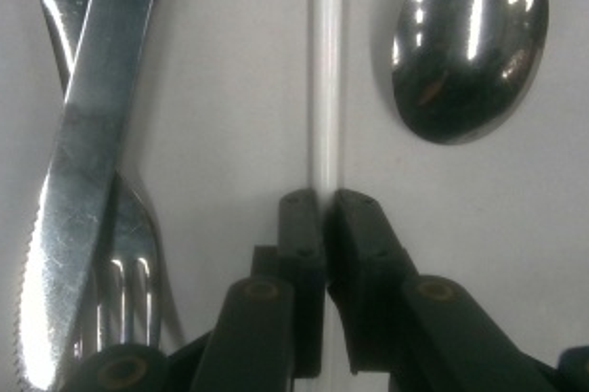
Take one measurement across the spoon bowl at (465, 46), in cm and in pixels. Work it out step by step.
Physical size ≈ 3.5 cm
Edges: (391, 54), (540, 54)
Size in the image = 540 − 391 = 149 px
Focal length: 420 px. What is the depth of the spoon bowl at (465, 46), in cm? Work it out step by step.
Distance from the camera = focal length × physical size ÷ size in the image = 420 × 3.5 ÷ 149 = 9.9 cm
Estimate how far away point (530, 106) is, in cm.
11.0
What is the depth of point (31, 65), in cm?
9.8
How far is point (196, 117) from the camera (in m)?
0.10
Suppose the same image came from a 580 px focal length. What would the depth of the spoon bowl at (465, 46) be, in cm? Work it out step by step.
Distance from the camera = focal length × physical size ÷ size in the image = 580 × 3.5 ÷ 149 = 13.6 cm
